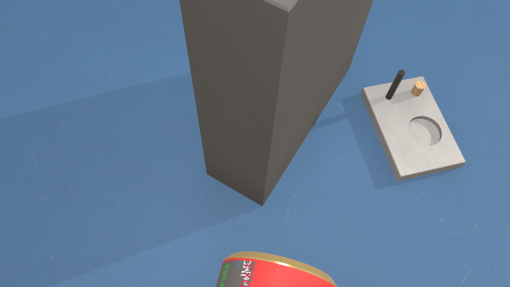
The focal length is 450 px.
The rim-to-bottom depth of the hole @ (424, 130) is 4 millimetres.
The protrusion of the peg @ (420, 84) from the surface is 10 millimetres.
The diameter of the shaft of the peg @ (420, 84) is 7 millimetres.
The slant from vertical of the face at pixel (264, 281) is 75°.
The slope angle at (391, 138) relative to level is 0°.
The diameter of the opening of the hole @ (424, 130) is 25 millimetres.
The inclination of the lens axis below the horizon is 63°.
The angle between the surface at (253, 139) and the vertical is 0°.
